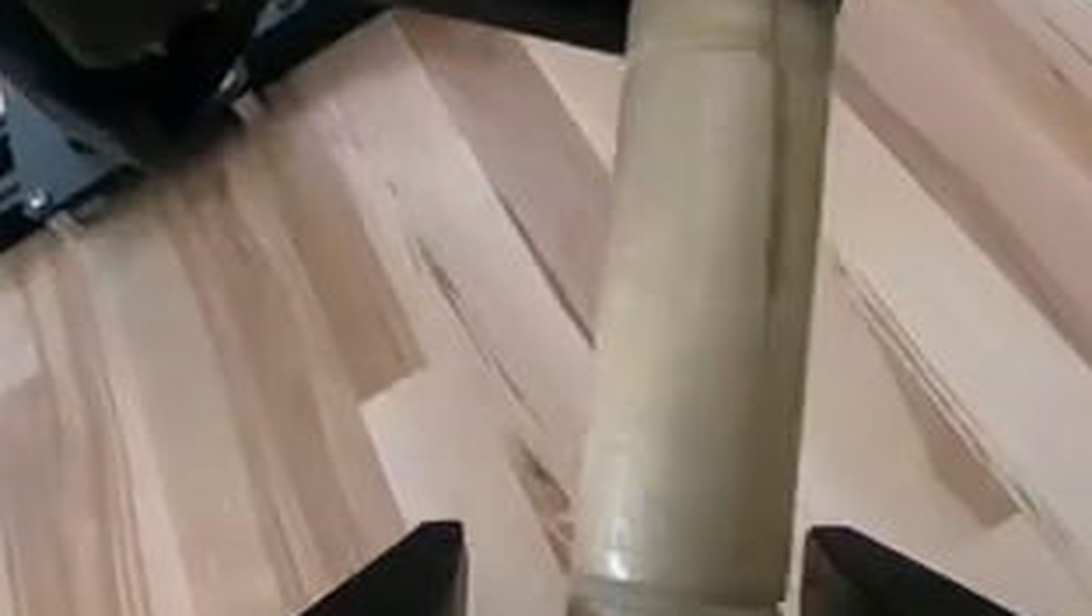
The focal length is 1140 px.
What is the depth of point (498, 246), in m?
0.459
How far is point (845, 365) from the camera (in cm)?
38.0
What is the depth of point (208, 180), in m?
0.541
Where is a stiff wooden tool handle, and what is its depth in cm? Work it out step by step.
Pixel: (729, 47)
Endpoints: (589, 433), (795, 450)
Apparent span = sqrt((795 - 589)**2 + (450 - 433)**2) = 207 px
Actual span ~ 1.6 cm
Distance = focal length * actual span / apparent span = 1140 * 1.6 / 207 = 8.8 cm
